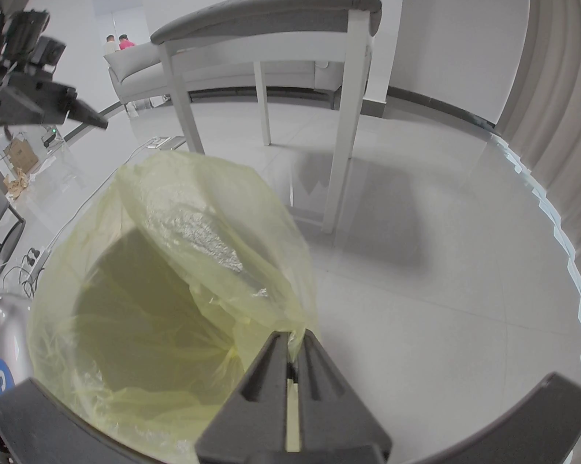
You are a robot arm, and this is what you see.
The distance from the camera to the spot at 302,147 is 722mm.
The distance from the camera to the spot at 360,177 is 590mm.
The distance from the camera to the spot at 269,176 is 609mm.
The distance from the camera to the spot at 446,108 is 1156mm.
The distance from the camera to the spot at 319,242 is 441mm.
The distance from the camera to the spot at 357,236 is 446mm.
